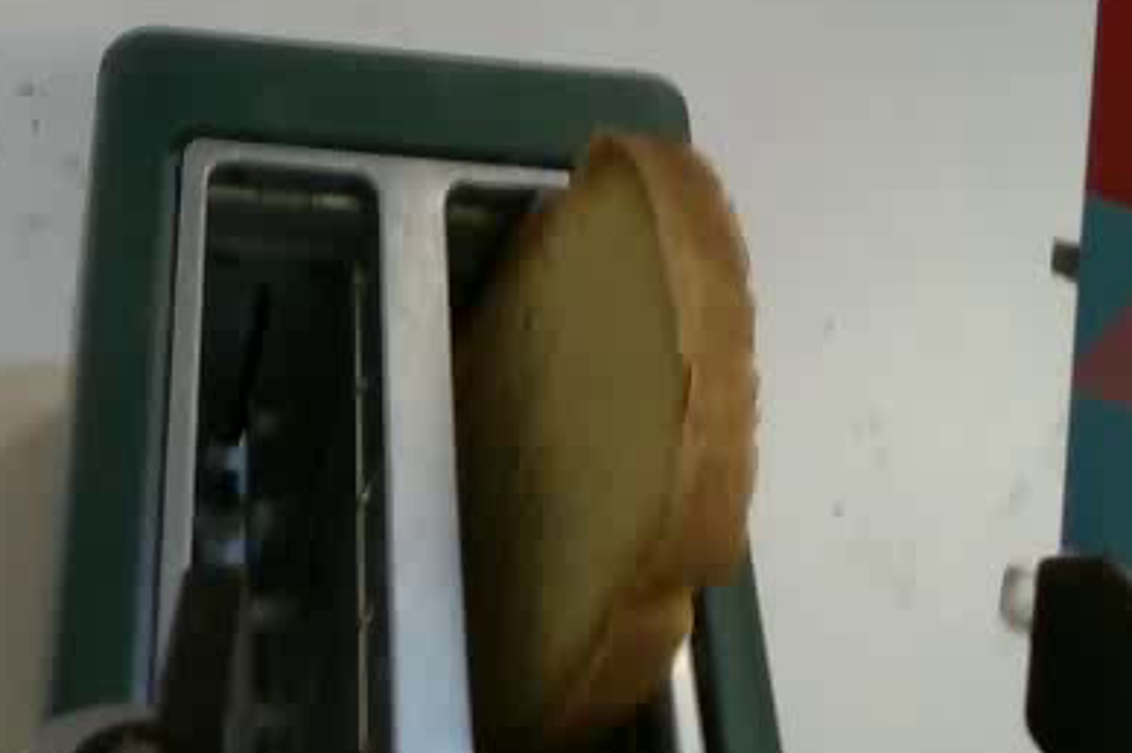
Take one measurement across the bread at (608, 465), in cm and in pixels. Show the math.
Actual size: about 10.5 cm
Endpoints: (595, 135), (619, 727)
Size in pixels = sqrt((619 - 595)^2 + (727 - 135)^2) = 592 px
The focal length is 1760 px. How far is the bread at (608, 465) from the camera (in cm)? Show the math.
Distance from the camera = focal length * actual size / size in pixels = 1760 * 10.5 / 592 = 31.2 cm
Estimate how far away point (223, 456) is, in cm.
40.6
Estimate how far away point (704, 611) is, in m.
0.306
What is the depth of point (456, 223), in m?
0.358
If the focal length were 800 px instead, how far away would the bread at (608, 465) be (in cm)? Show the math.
Distance from the camera = focal length * actual size / size in pixels = 800 * 10.5 / 592 = 14.2 cm
